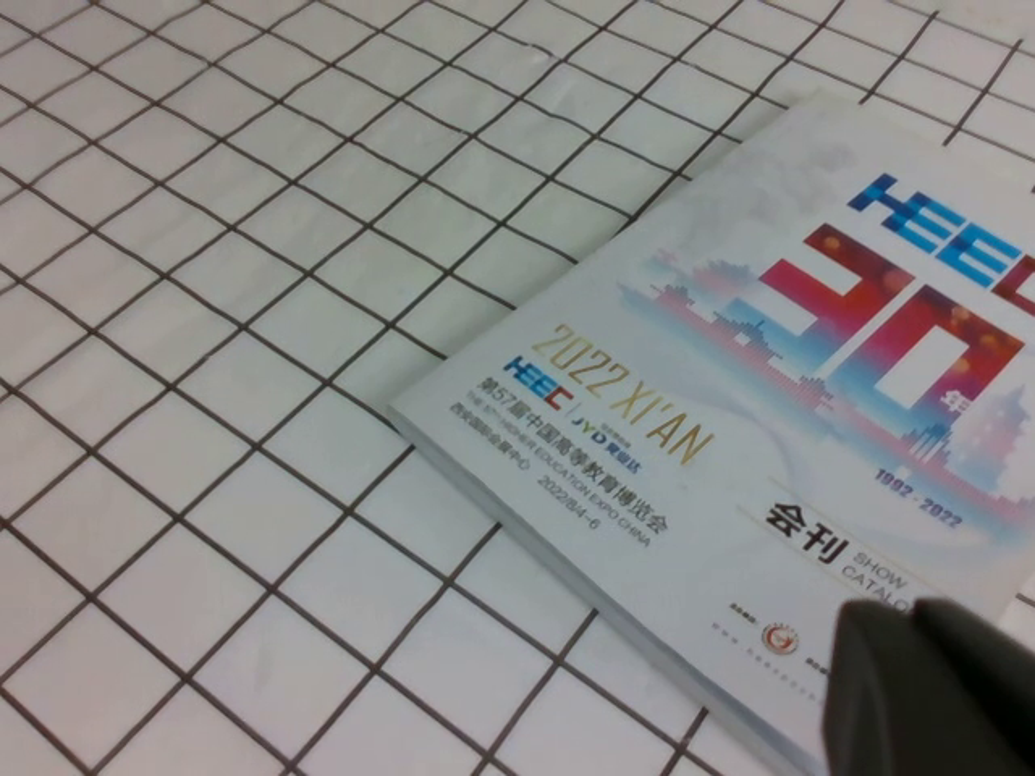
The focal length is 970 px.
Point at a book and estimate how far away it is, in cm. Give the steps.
Pixel: (752, 424)
Endpoints: (635, 225), (991, 618)
Size in the image = √((991 - 635)² + (618 - 225)²) = 530 px
Physical size ≈ 21.5 cm
Distance from the camera = focal length · physical size / size in the image = 970 · 21.5 / 530 = 39.3 cm
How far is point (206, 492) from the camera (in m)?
0.367
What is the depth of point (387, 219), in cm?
45.7
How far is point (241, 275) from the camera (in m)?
0.434
